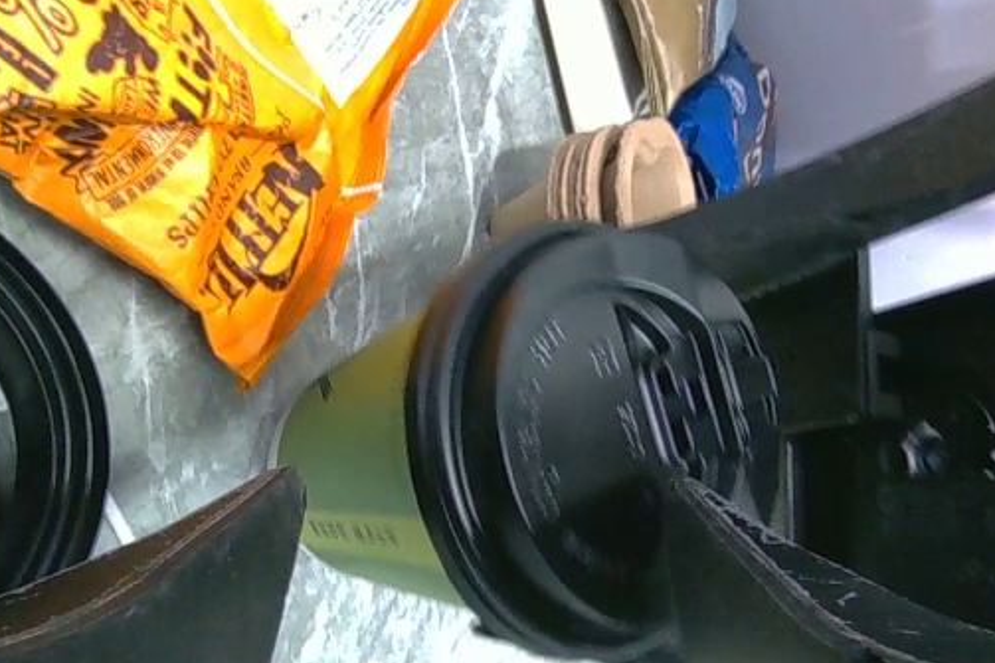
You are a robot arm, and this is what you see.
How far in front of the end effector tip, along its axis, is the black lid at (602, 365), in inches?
Around 0.7 in to go.
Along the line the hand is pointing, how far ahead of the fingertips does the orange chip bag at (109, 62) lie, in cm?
Around 5.8 cm to go.
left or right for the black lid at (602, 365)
Right, as far as I can tell.
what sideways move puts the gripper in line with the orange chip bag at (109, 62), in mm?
Around 70 mm left.
